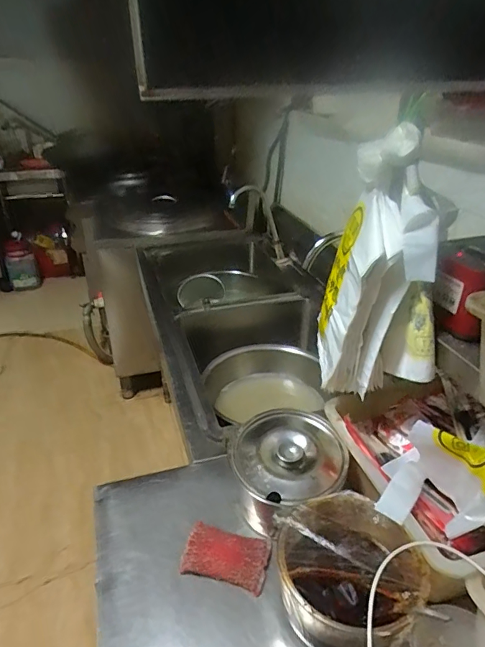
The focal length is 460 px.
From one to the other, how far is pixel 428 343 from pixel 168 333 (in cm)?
88.2

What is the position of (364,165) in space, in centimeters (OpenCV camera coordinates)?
(16.7, -21.7, 62.5)

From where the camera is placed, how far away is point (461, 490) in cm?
57.3

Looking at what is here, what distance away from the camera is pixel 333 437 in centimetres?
75.0

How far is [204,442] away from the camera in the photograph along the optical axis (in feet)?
2.85

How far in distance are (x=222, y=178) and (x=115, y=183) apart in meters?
0.88

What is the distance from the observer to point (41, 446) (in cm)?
192.4

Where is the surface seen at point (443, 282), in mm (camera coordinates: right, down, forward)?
(266, -55, 603)

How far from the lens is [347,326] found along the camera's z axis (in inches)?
25.24

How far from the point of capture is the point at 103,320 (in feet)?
7.92

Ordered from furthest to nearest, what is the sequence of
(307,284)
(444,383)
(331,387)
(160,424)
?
(160,424) > (307,284) > (444,383) > (331,387)

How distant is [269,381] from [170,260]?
0.73 metres

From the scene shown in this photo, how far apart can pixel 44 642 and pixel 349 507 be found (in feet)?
3.71

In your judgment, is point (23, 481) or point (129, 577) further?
point (23, 481)

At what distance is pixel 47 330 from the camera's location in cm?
273.1

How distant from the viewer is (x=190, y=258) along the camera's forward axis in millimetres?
1821

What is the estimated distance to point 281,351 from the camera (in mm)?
1385

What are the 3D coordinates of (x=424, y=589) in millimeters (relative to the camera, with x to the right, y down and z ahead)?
(209, 305, 523)

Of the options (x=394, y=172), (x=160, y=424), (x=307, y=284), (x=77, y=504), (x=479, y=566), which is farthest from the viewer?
(x=160, y=424)

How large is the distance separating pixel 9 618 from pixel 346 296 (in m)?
1.36

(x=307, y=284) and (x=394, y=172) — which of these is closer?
(x=394, y=172)

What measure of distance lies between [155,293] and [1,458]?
928 millimetres

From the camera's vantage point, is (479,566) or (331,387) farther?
(331,387)
